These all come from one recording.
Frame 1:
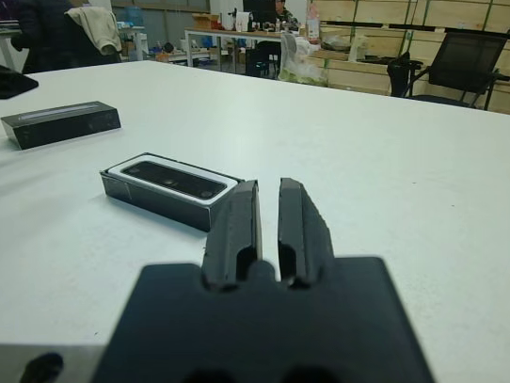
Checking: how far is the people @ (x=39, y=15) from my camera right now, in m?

1.64m

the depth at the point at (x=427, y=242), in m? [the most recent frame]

0.19m

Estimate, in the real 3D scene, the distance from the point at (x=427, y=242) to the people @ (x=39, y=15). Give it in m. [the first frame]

2.24m

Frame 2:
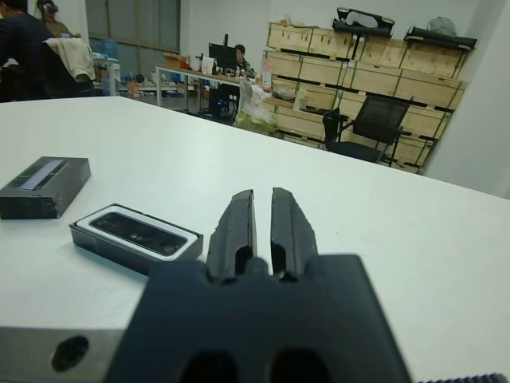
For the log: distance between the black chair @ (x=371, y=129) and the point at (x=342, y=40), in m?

1.00m

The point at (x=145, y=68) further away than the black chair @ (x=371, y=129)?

yes

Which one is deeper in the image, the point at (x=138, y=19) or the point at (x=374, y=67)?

the point at (x=138, y=19)

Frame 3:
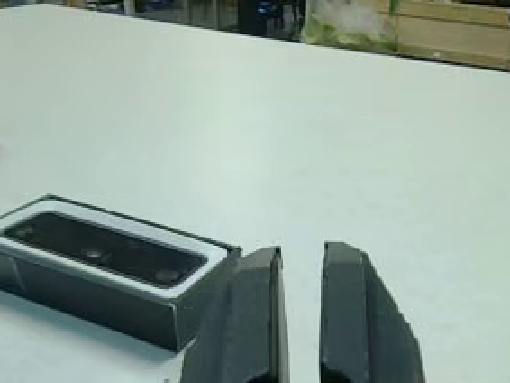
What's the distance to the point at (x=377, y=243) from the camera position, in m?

0.27m

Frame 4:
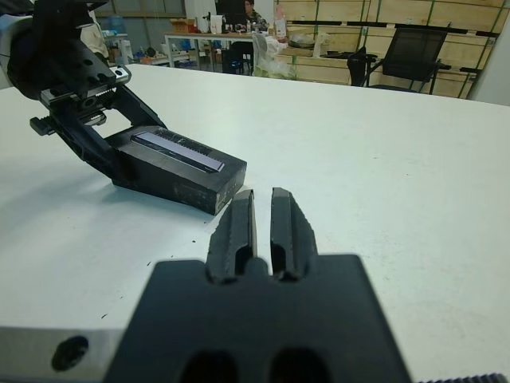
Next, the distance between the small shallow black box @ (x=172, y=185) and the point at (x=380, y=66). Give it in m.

2.51m

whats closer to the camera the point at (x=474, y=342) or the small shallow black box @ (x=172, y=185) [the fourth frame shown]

the point at (x=474, y=342)

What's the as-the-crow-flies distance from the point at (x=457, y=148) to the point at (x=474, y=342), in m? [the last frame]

0.28m

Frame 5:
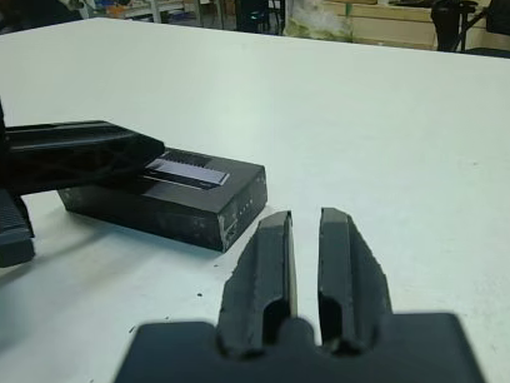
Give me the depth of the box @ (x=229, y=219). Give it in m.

0.20m

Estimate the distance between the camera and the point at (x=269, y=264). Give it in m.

0.09m

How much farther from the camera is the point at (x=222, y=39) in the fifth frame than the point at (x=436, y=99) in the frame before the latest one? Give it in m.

0.22m

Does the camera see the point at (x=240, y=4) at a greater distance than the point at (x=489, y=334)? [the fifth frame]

yes

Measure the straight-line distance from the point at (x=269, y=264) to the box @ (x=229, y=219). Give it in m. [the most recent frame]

0.11m

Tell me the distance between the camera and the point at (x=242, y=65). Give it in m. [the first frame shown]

4.02m

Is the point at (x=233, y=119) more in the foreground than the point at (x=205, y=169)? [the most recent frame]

no

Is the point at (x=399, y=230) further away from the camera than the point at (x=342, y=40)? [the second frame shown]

no

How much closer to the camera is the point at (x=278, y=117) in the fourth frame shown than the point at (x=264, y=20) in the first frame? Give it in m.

3.12m

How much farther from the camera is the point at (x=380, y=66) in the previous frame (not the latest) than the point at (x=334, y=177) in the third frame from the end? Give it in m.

1.75m

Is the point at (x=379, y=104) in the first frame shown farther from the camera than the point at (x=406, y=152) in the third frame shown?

yes

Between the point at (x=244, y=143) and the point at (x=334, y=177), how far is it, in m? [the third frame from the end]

0.09m

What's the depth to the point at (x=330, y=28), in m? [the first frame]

2.63m

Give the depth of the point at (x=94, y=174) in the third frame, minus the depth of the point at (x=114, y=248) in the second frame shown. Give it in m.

0.15m

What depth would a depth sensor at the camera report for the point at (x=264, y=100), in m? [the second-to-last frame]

0.48m

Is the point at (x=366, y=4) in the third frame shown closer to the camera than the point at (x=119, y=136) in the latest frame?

no

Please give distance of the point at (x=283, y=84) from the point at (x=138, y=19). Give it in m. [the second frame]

2.89m

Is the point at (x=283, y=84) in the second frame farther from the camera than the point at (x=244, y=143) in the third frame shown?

yes

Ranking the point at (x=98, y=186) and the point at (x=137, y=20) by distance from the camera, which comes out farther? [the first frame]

the point at (x=137, y=20)

